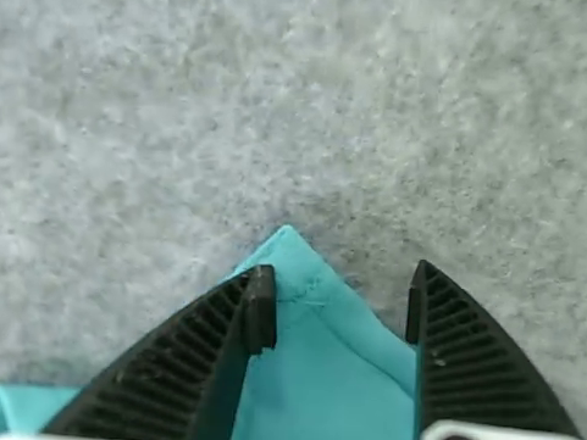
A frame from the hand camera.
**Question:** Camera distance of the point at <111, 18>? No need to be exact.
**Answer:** Roughly 11 cm.

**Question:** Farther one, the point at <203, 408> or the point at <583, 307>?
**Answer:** The point at <583, 307>, it's more distant.

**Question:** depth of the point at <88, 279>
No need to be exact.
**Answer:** Close to 12 cm.

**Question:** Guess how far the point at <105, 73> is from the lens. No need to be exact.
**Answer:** I'd estimate 11 cm.

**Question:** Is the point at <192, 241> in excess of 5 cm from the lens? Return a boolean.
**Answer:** true

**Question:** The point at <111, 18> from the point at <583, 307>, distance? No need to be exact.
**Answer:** Approximately 13 cm.

